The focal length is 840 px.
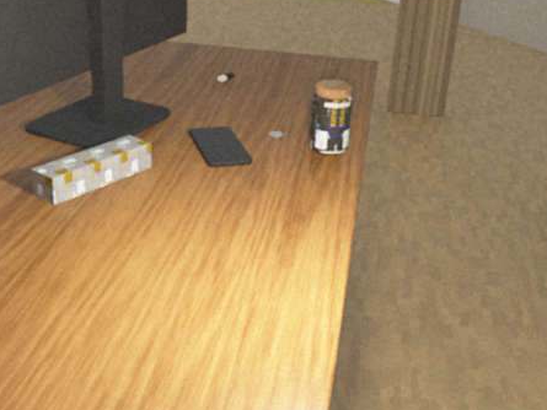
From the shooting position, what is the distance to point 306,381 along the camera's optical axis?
0.840 meters

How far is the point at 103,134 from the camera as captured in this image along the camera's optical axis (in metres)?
1.369

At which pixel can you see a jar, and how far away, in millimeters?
[331, 117], 1332 millimeters

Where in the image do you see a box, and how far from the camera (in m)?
(90,170), 1.184 m

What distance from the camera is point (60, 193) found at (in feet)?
3.786

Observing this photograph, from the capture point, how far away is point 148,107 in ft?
4.907

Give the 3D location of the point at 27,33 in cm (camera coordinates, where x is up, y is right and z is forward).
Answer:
(25.1, -36.0, 121.7)

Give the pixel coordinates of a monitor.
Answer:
[71,6]

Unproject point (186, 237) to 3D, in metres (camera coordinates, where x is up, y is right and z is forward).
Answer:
(-0.043, -0.114, 1.092)

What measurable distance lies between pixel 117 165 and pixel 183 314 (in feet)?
1.206

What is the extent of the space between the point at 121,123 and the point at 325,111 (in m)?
0.352

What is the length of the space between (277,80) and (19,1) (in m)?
0.643

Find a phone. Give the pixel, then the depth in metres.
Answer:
(220, 146), 1.355 metres

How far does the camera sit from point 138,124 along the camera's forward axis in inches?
55.80

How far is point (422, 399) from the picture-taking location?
1973mm

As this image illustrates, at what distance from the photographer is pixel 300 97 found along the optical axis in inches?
63.82

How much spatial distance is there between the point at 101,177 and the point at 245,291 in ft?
1.120

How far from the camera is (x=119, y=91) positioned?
1.419 m
